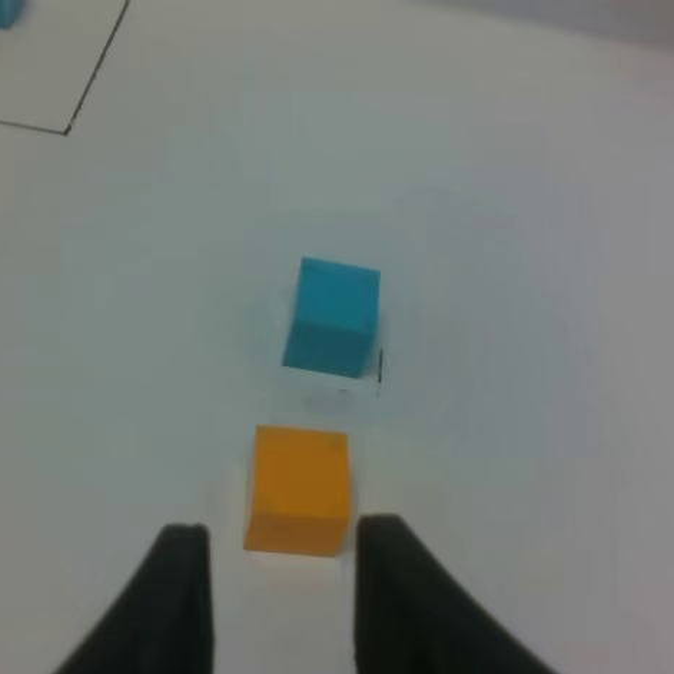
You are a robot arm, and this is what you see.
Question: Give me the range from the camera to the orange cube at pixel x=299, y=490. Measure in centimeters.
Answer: 35.0 cm

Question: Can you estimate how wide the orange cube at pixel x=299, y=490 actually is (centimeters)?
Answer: 4.0 cm

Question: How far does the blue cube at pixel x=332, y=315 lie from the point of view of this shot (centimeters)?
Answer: 41.2 cm

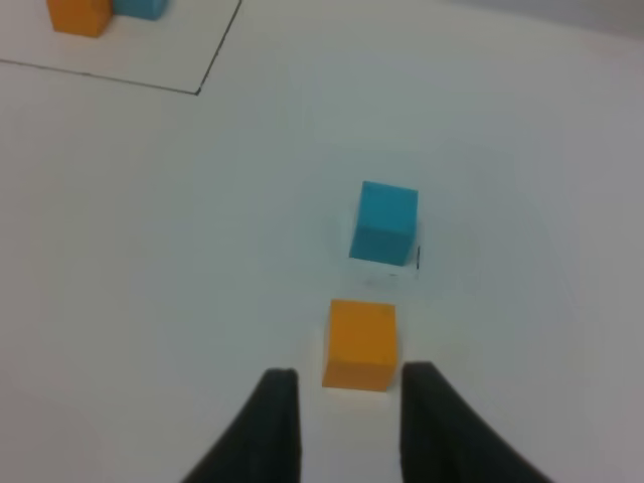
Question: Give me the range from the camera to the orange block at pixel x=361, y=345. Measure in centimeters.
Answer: 35.0 cm

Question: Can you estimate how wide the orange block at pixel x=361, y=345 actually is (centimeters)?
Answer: 4.1 cm

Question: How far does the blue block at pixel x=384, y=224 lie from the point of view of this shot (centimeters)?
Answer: 41.1 cm

